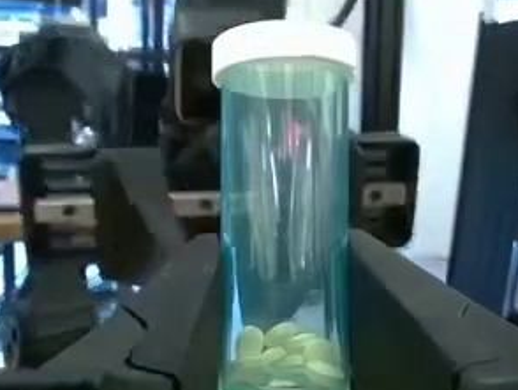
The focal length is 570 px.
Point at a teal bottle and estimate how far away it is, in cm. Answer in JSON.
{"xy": [286, 216], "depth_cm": 9.8}
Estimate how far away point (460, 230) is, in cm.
343.9
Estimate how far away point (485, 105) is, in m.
3.29
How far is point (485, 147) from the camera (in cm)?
326.4
